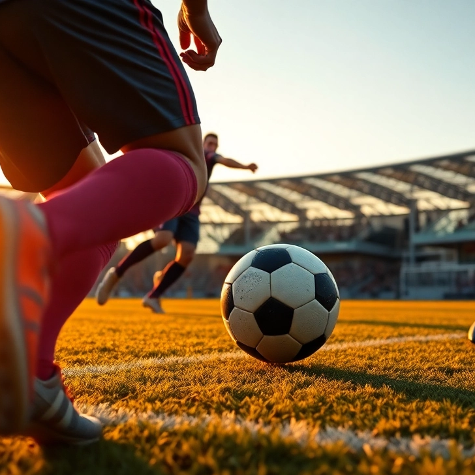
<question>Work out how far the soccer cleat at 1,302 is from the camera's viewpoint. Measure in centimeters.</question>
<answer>75.4 centimeters</answer>
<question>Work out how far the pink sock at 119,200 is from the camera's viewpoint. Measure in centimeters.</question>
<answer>90.1 centimeters</answer>
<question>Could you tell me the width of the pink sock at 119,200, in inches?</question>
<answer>4.0 inches</answer>
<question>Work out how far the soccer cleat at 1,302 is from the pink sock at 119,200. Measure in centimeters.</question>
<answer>22.3 centimeters</answer>
